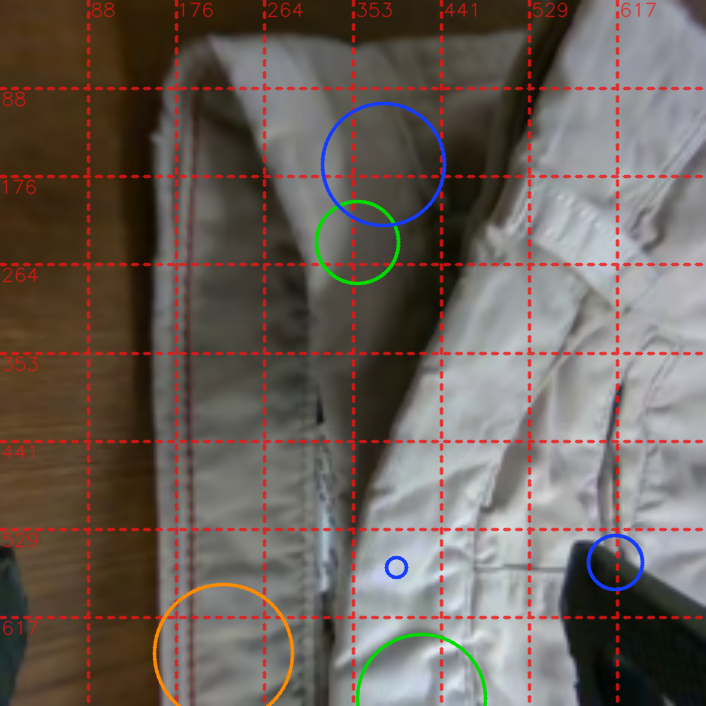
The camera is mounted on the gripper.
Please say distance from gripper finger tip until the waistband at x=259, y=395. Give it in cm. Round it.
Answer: 6 cm, roughly.
